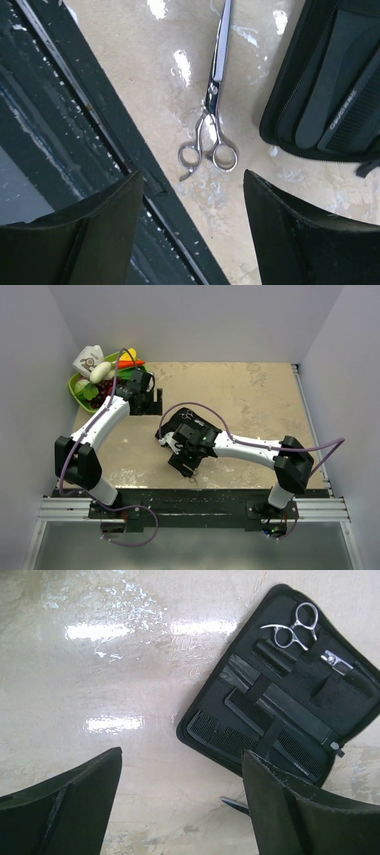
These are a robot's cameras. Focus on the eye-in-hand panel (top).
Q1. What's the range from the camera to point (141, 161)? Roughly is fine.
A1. Approximately 239 mm.

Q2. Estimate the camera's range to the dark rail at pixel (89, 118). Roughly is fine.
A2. Approximately 224 mm.

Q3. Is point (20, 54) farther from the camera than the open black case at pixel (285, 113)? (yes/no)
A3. Yes.

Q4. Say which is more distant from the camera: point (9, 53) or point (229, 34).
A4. Point (9, 53).

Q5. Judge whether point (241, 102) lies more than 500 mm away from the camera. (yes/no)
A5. No.

